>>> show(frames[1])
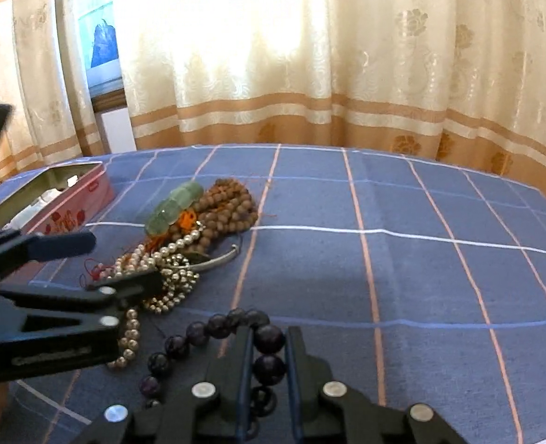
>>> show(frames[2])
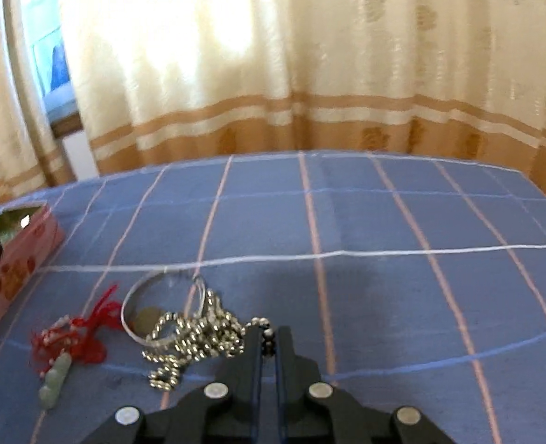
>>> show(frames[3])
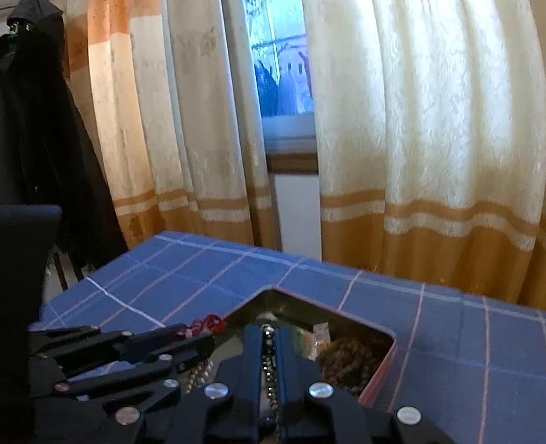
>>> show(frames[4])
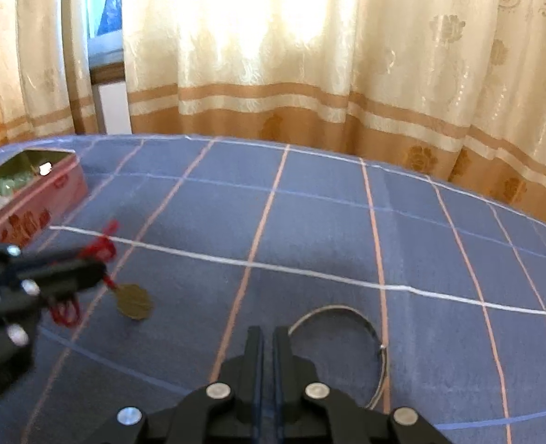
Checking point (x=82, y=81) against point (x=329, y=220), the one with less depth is point (x=329, y=220).
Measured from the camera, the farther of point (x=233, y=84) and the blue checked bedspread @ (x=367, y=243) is point (x=233, y=84).
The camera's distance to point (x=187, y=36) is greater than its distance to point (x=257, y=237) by 29.4 cm.
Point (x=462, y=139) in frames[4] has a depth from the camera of 55.2 cm.
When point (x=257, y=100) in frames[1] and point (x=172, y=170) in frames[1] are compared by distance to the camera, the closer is point (x=172, y=170) in frames[1].
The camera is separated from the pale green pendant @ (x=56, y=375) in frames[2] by 12.8 cm.
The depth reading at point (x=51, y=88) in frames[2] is 71.5 cm.
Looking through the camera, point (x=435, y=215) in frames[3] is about 56.6 cm away.
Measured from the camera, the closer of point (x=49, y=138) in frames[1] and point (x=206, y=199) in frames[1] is point (x=206, y=199) in frames[1].
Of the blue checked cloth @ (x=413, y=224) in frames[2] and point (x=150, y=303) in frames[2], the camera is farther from the blue checked cloth @ (x=413, y=224) in frames[2].
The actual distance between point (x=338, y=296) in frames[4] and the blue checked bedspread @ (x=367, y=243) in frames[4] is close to 6.1 cm.
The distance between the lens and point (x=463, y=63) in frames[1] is 55.6 cm.
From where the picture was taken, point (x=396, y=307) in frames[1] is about 16.8 cm away.
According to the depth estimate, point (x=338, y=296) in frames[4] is 17.1 cm from the camera.
